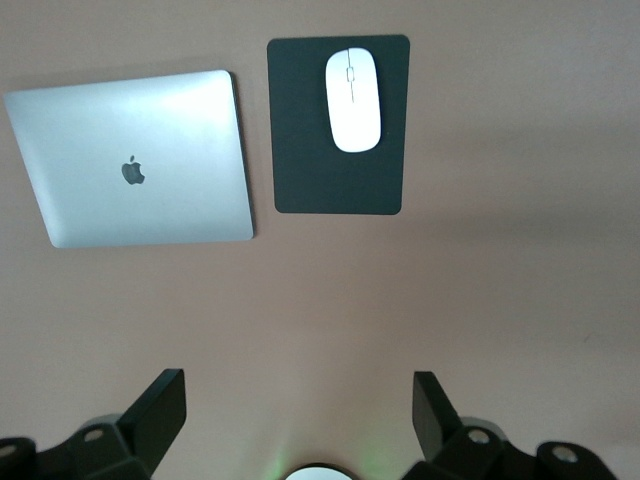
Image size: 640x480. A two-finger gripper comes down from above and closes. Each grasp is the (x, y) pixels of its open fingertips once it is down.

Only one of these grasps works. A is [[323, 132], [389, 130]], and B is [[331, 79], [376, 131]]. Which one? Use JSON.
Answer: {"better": "A", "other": "too_narrow"}

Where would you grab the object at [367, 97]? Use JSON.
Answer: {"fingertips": [[320, 105], [387, 97]]}

